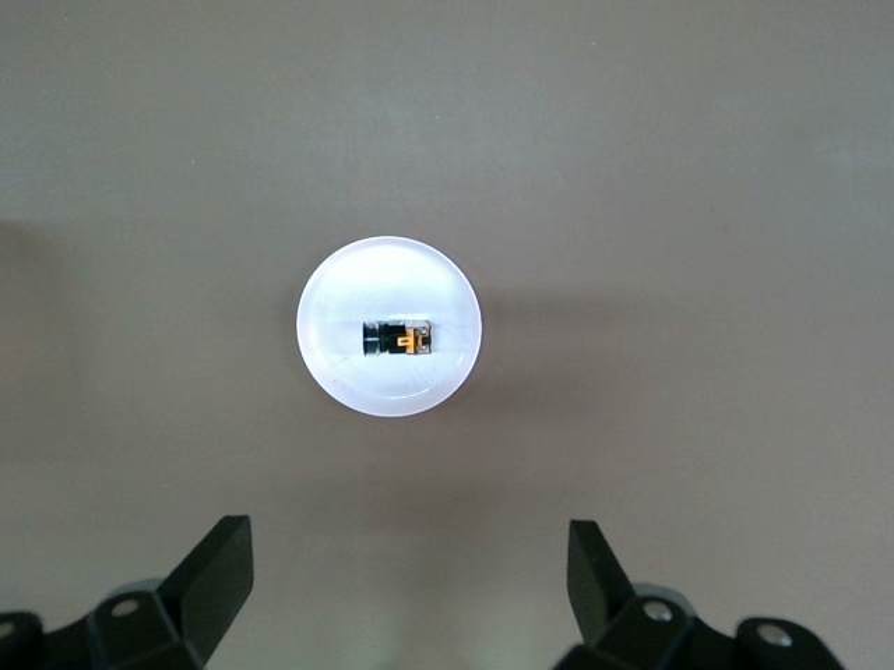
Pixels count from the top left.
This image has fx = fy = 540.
Operator: In which direction and by how much should the end effector translate sideways to align with the plate at (349, 279) in meters? Tell me briefly.
Robot: Close to 0.087 m left.
Operator: Along the direction of approach, how far does the plate at (349, 279) lie ahead of the tips in meters? Tell me briefly.
Robot: Roughly 0.397 m.
Operator: Figure out if the end effector must move up or down in its own image frame to point at the plate at (349, 279). Answer in a sentence.
Robot: Shift up, then it points at the plate at (349, 279).
